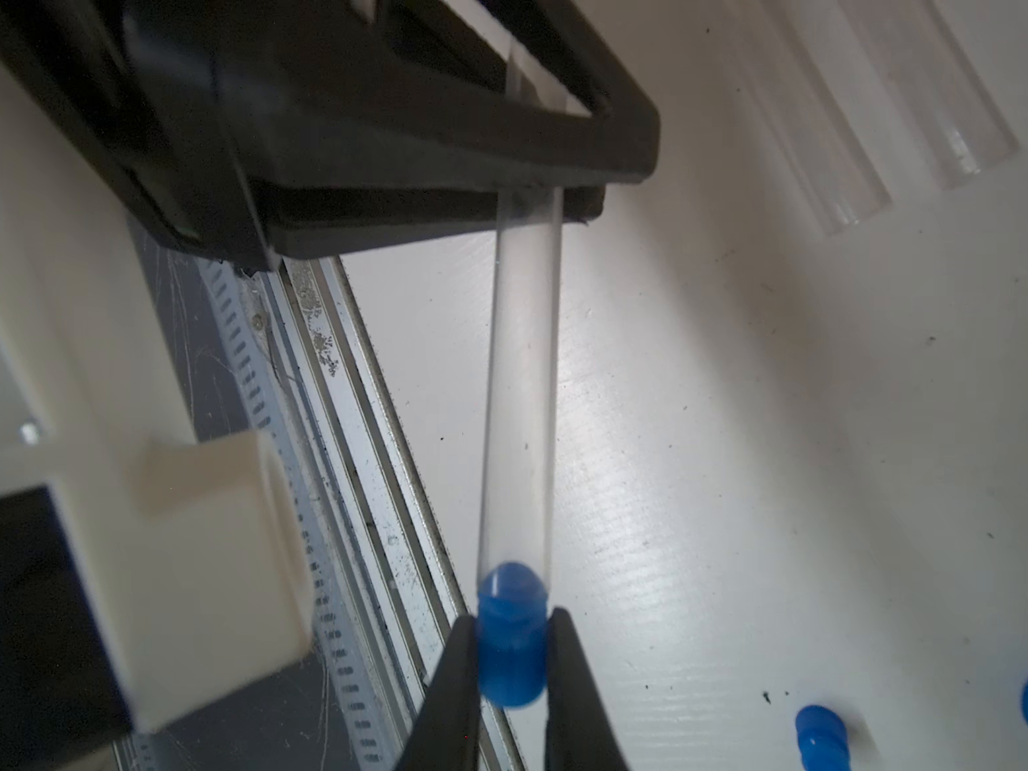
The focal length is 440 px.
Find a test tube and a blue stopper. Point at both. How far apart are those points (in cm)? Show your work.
Test tube: at (936, 89), depth ≈ 13.3 cm
Blue stopper: at (513, 681), depth ≈ 8.3 cm
Difference in the image plane ≈ 18.7 cm
Depth difference = 13.3 - 8.3 = 5.0 cm
Total distance = √(difference in the image plane² + depth difference²) = √(18.7² + 5.0²) = 19.4 cm
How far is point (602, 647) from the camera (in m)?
0.203
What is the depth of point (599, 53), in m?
0.095
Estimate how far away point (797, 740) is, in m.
0.168
